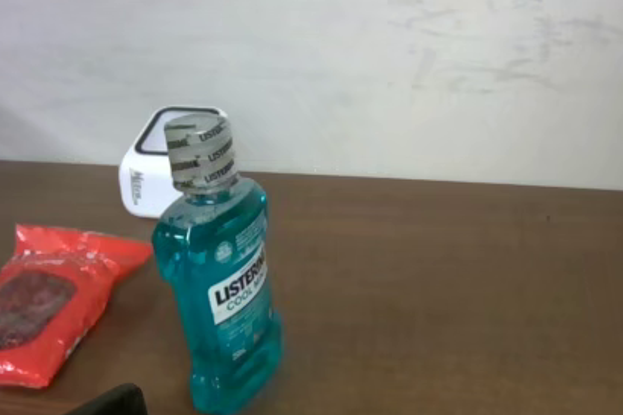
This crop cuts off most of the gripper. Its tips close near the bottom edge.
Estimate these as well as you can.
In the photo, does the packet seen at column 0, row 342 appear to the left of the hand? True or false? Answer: True
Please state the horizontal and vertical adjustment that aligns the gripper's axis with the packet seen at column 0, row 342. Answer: Left by 24 centimeters / down by 12 centimeters
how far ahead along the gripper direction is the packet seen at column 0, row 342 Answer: 18 centimeters
